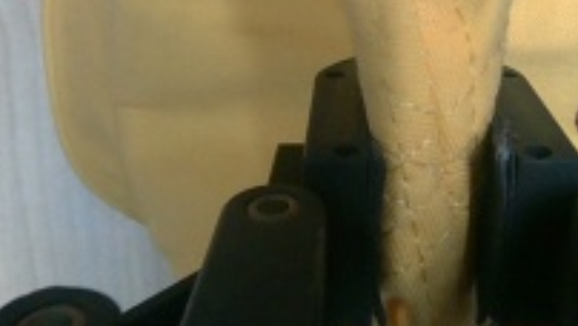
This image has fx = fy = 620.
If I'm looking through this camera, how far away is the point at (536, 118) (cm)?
8.6

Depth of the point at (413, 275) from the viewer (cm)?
8.8

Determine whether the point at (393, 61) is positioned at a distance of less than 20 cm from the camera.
yes

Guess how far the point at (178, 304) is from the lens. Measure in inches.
2.9

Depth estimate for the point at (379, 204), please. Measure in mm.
84

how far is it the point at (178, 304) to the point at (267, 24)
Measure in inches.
3.3

